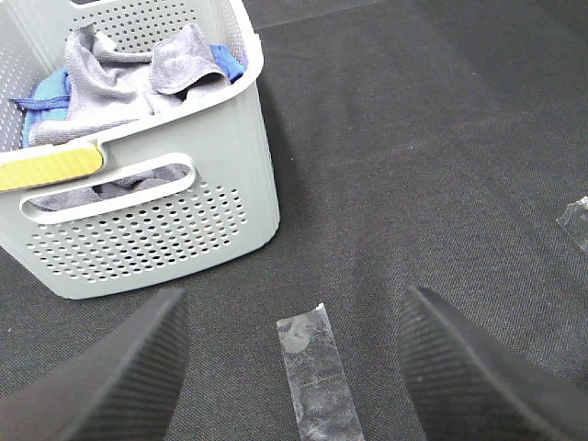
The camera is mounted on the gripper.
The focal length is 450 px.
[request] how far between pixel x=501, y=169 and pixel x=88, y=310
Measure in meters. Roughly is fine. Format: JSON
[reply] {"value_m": 0.43}
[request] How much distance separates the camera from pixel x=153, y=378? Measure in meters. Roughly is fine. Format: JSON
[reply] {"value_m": 0.09}
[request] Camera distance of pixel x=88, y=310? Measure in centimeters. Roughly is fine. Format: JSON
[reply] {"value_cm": 42}
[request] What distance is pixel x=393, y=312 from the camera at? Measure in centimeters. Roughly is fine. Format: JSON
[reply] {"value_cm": 39}
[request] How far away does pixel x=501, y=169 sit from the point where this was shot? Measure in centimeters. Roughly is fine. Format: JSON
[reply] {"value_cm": 47}
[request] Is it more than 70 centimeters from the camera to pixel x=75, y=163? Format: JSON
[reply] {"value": false}
